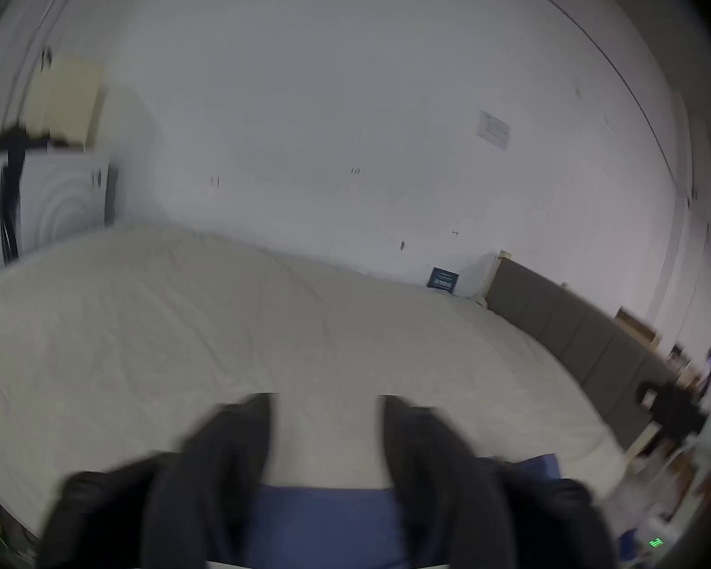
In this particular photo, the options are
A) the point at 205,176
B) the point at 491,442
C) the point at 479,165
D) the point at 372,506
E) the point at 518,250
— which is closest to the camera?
the point at 372,506

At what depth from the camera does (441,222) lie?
4.198 ft

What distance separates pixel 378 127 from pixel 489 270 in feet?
3.302

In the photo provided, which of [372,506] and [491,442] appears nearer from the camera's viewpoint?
[372,506]

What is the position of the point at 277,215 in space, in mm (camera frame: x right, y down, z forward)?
(-363, -326, 1140)

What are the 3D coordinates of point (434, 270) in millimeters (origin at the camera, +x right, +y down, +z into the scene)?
(435, -74, 1375)

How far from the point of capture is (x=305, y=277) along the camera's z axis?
91.8 cm

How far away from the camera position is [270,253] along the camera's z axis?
1.053m

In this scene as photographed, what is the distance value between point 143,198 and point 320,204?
0.949m

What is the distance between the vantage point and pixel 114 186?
89.9 centimetres

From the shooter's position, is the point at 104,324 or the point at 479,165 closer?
the point at 104,324

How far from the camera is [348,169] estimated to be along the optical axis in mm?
1116

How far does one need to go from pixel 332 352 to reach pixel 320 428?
0.209 metres

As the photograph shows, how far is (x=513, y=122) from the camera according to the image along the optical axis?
1118mm

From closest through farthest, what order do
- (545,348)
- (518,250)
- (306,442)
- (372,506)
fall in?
1. (372,506)
2. (306,442)
3. (545,348)
4. (518,250)

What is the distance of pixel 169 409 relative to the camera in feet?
0.897

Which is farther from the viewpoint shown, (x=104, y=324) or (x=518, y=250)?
(x=518, y=250)

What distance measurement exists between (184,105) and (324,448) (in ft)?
4.765

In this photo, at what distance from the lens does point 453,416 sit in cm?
47.4

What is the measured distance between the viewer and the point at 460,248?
1353 mm

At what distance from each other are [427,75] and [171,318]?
1457 mm

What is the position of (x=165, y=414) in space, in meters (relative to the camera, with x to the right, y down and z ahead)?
(-0.262, 0.186, 0.263)

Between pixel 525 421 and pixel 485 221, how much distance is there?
111.1cm
